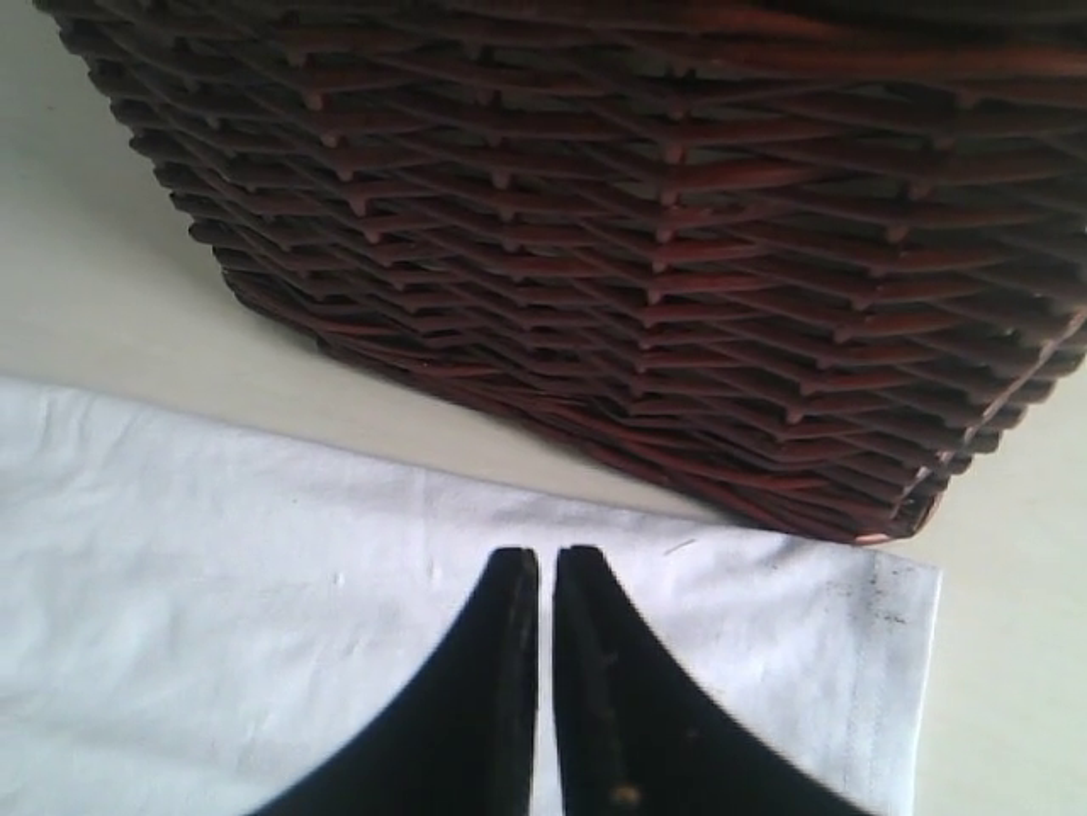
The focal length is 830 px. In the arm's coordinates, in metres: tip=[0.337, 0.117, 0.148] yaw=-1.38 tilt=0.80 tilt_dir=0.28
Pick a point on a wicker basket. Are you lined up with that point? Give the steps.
Wicker basket: pixel (756, 254)
Spot straight below the gripper: (577, 699)
Offset right in the image ~ 0.042 m
Offset up in the image ~ 0.081 m
Image right, in the arm's axes = (cos(yaw), sin(yaw)) = (cos(-1.38), sin(-1.38)) = (0.190, -0.982)
Image up, in the arm's axes = (-sin(yaw), cos(yaw)) = (0.982, 0.190)
Move = offset right * image right + offset up * image up = 0.042 * (0.190, -0.982) + 0.081 * (0.982, 0.190) = (0.088, -0.026) m
New position = tip + move = (0.337, 0.117) + (0.088, -0.026) = (0.425, 0.091) m
Length of the move = sqrt(0.088**2 + (-0.026)**2) = 0.092 m
Lined up (within 0.02 m)? 0.092 >= 0.02, so no
